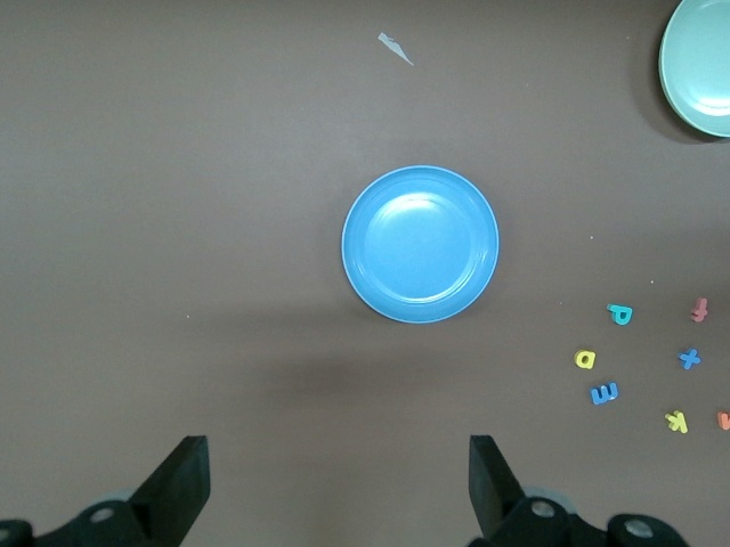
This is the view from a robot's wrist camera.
Operator: would the blue plate seen at column 419, row 234 be more than 40 cm across
Robot: No
